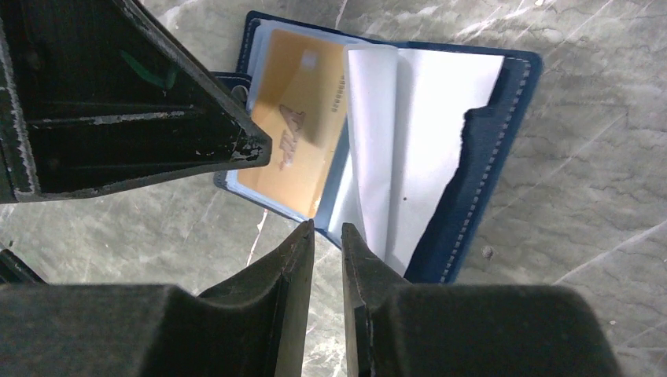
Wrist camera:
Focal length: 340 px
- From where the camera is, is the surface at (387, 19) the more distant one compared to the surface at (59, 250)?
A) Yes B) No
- B
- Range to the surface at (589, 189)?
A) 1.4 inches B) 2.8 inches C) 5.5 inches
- C
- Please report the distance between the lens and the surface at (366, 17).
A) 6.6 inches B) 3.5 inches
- A
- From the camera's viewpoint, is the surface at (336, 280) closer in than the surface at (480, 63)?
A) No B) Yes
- A
